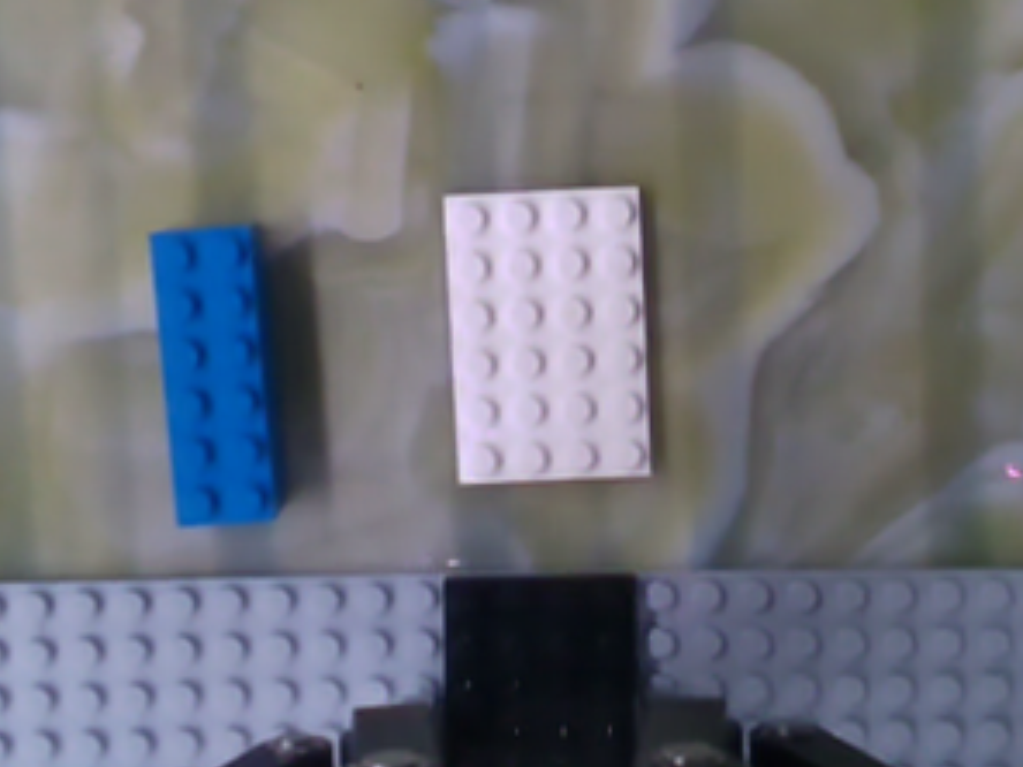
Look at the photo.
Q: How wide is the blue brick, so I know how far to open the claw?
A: Around 17 millimetres
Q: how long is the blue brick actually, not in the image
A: Around 48 millimetres
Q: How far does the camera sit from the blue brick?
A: Around 251 millimetres
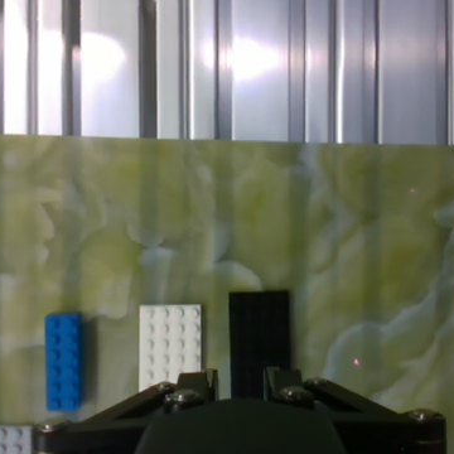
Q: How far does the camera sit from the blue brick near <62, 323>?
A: Around 289 millimetres
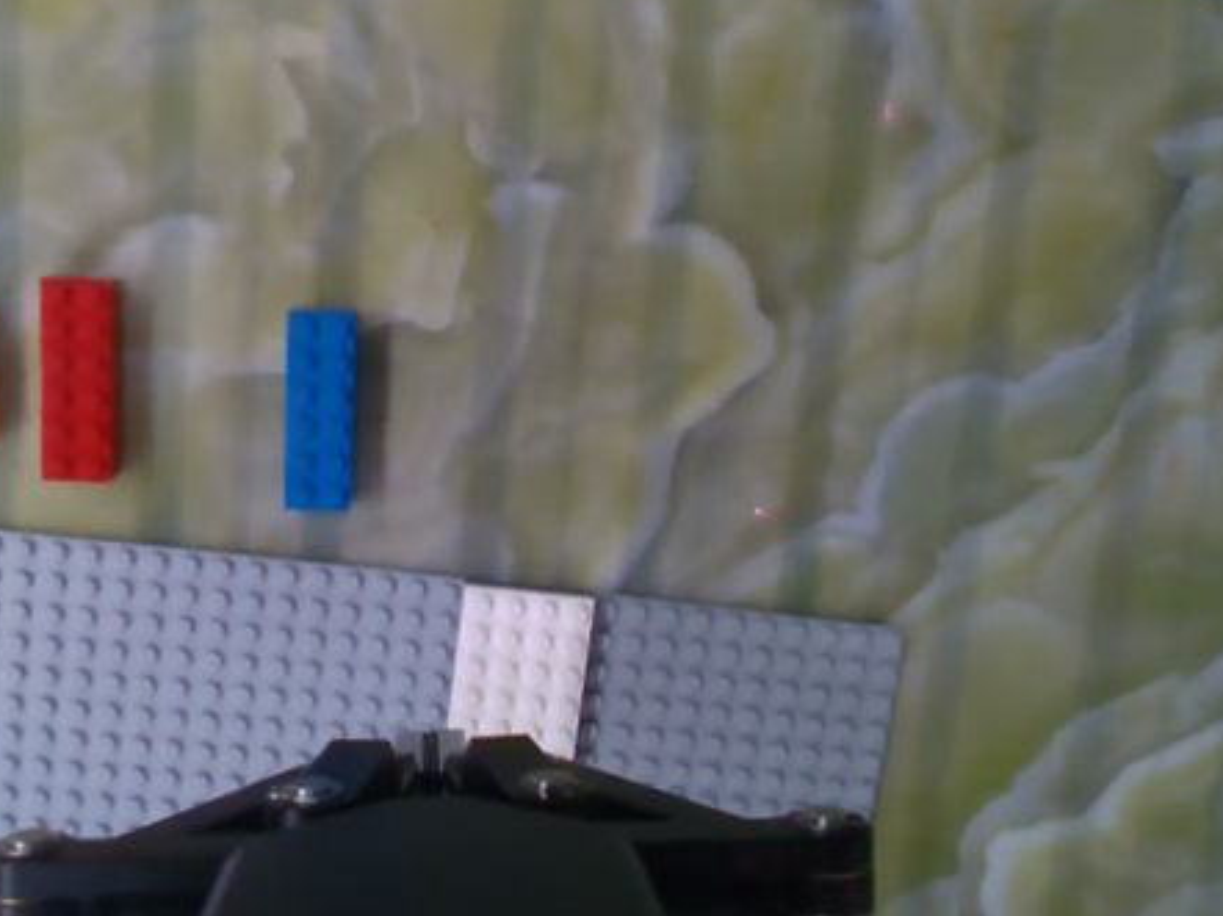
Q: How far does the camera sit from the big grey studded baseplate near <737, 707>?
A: Around 318 millimetres
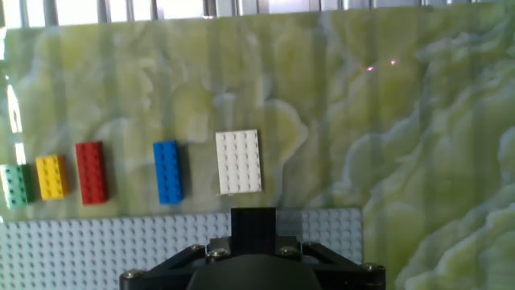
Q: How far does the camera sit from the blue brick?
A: Around 272 millimetres
